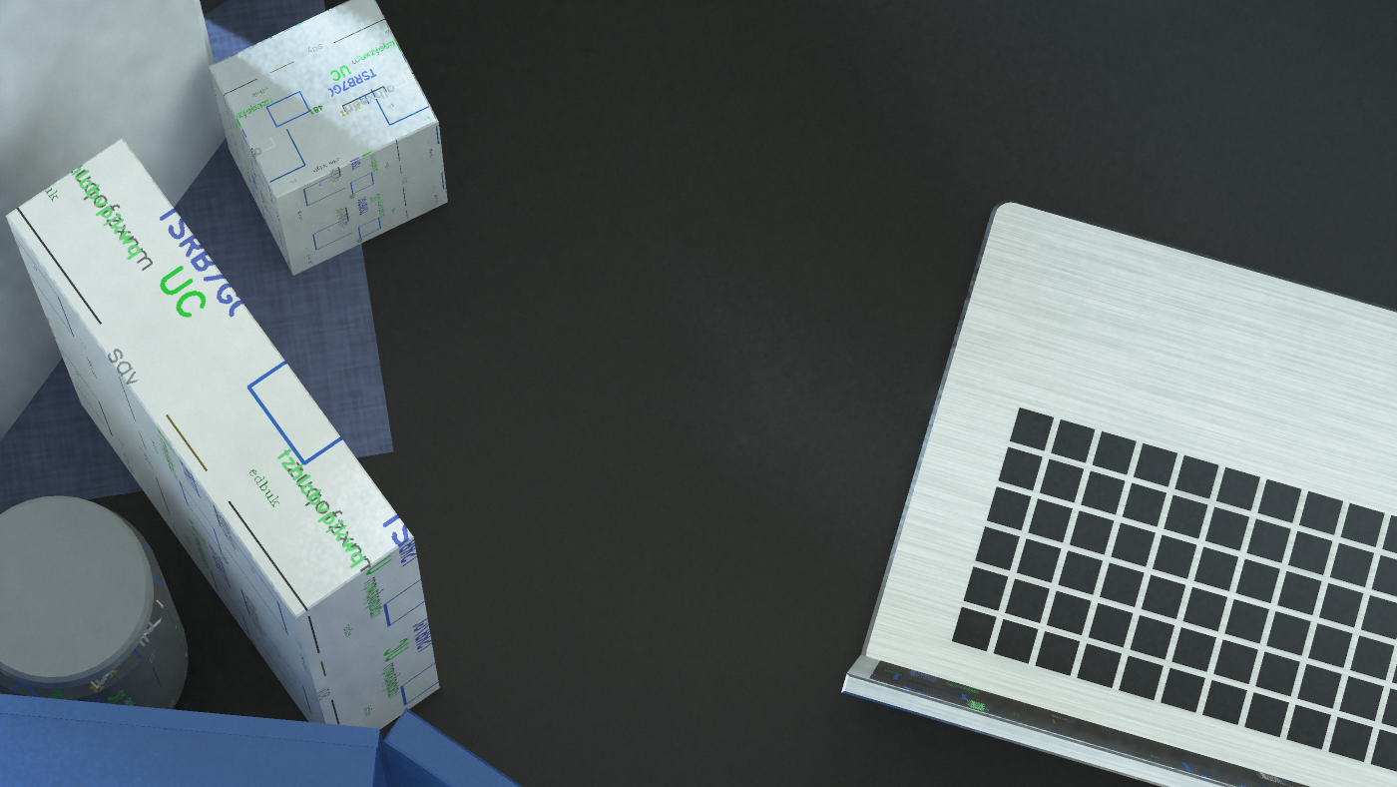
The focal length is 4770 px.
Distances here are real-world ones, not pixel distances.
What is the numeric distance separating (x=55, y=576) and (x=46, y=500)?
0.107 feet

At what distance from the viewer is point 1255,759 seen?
81.98 inches

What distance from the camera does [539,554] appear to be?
2115 millimetres

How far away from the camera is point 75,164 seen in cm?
198.2

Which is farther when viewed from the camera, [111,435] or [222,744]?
[111,435]

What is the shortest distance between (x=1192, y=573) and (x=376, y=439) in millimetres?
367

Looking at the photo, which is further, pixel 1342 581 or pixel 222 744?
pixel 1342 581

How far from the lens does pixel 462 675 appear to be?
209.9cm

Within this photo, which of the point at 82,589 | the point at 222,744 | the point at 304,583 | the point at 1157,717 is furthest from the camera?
the point at 1157,717

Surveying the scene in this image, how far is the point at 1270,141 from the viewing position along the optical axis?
217.3 cm

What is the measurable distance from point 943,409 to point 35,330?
1.318ft

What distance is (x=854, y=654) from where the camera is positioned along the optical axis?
2.105 meters

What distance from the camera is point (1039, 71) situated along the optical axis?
85.83 inches

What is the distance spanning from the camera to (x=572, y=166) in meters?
2.164

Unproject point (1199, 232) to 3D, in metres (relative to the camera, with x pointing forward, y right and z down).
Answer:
(2.160, 0.227, -0.073)

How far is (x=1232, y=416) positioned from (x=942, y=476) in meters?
0.133

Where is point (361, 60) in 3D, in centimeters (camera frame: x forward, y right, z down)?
(205.7, -14.5, -14.3)
